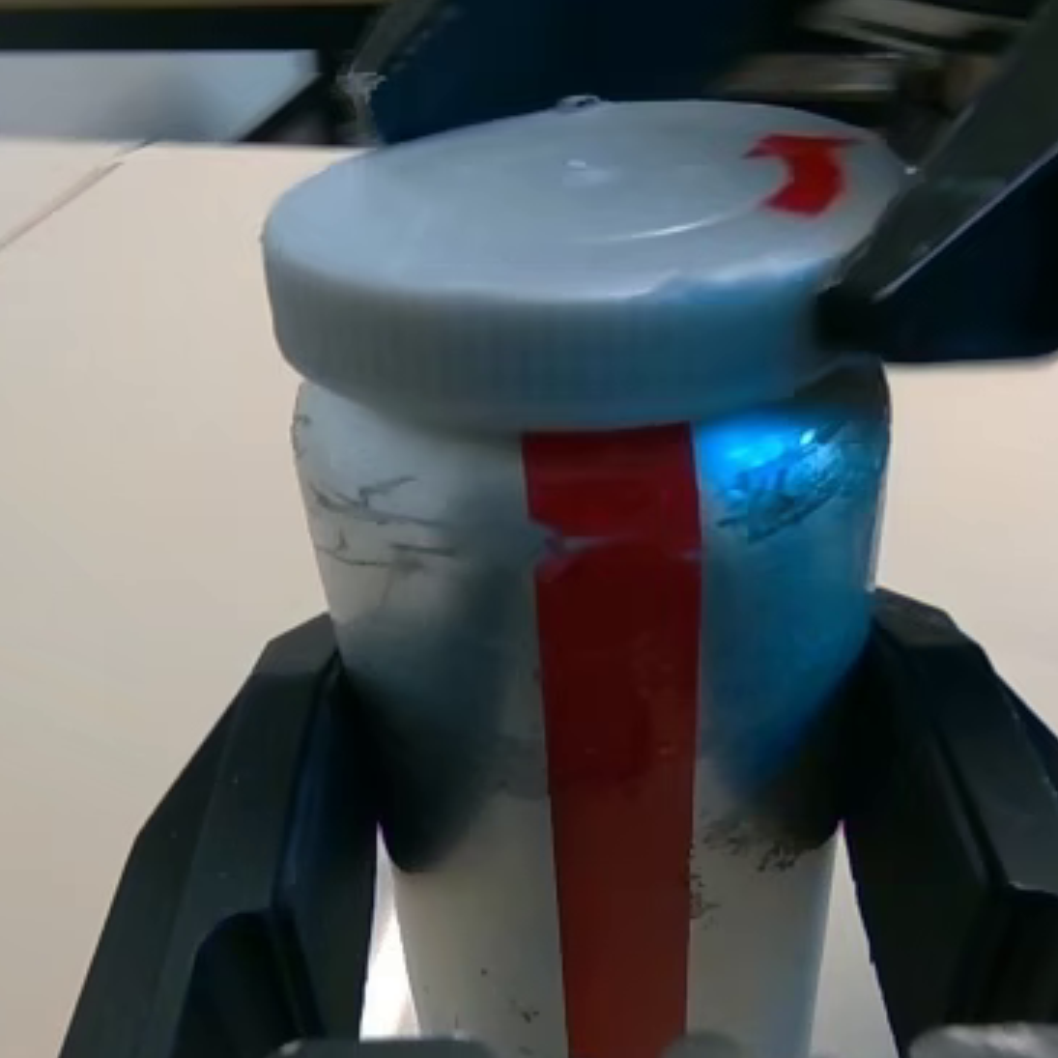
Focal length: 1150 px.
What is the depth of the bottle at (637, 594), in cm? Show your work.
True size: about 4.6 cm
Opposite edges: (326, 587), (868, 600)
Size in the image = sqrt((868 - 326)^2 + (600 - 587)^2) = 542 px
Depth = focal length * true size / size in the image = 1150 * 4.6 / 542 = 9.8 cm
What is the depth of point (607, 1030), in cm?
11.1
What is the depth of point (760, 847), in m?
0.10
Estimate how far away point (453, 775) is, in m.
0.10
